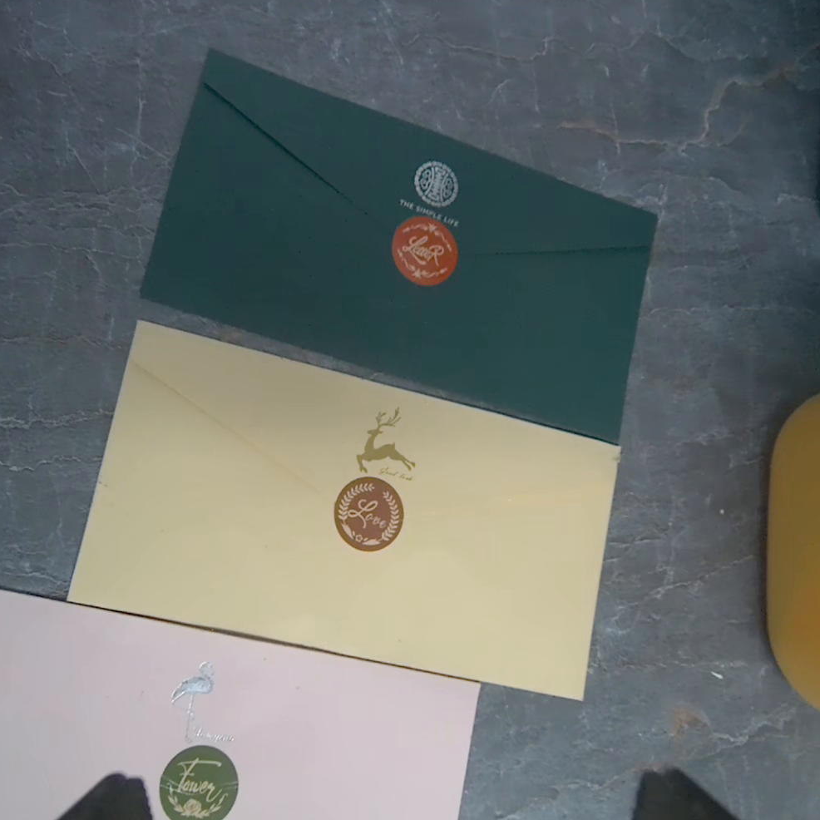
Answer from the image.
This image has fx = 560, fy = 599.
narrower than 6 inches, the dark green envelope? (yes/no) Yes
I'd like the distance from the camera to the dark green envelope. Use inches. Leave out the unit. 9.9
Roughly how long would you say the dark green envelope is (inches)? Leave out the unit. 8.6
